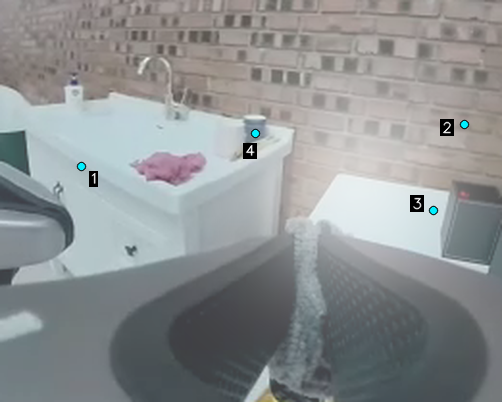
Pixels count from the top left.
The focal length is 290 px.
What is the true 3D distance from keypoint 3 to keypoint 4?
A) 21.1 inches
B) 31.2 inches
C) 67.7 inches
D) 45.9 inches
A
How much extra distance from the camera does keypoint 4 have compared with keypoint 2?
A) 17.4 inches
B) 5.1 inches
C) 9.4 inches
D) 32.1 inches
C
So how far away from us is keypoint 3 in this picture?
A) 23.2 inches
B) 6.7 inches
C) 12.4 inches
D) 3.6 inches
A
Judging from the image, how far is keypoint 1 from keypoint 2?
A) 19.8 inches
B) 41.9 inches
B
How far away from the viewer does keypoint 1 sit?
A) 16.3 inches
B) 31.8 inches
B
